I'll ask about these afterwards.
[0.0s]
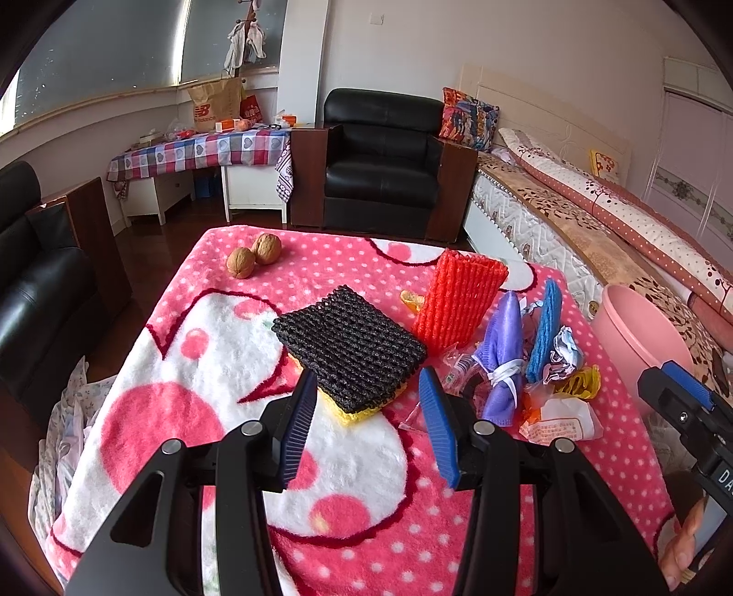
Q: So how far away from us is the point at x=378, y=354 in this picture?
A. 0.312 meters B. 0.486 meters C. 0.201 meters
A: C
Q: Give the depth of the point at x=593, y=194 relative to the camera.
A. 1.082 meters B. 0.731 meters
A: B
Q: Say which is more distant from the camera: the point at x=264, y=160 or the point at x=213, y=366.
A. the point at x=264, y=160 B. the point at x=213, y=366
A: A
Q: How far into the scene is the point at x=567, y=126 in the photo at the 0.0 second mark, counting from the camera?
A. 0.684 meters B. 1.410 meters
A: B
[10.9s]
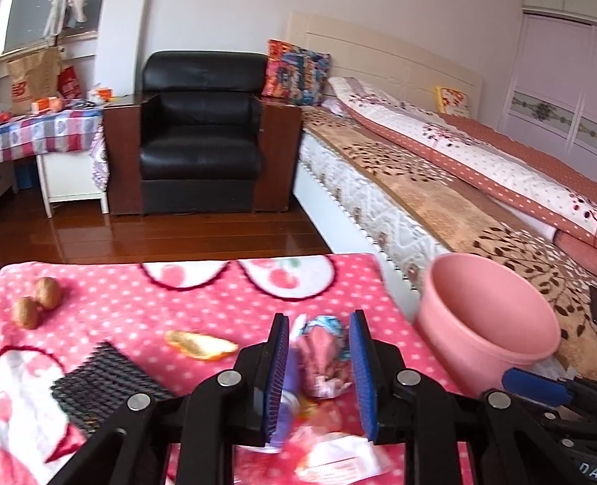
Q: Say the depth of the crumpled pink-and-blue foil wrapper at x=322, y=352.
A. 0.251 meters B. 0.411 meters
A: A
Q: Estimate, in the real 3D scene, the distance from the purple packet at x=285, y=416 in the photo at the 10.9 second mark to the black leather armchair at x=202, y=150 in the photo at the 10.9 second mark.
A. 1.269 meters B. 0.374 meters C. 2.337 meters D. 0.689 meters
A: A
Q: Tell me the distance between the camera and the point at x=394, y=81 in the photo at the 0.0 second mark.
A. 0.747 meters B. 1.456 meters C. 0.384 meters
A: B
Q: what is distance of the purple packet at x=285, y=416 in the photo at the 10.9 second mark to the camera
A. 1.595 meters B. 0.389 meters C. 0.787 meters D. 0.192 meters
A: D
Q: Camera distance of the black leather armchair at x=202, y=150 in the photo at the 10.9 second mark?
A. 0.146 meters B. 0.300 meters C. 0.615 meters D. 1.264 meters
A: D
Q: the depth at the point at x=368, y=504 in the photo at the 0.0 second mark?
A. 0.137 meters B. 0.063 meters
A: A
